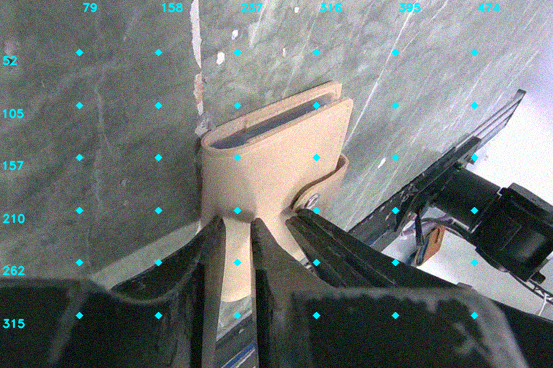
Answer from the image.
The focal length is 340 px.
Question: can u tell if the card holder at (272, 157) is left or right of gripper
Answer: right

